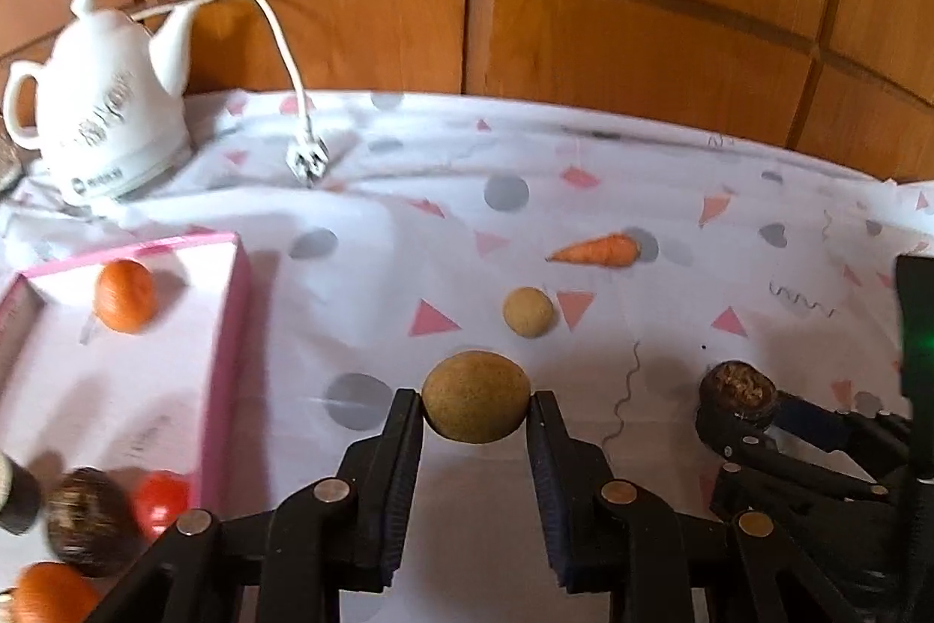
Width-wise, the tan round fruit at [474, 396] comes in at 0.027 m.
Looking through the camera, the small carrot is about 0.281 m away.
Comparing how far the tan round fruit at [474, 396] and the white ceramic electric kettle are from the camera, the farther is the white ceramic electric kettle.
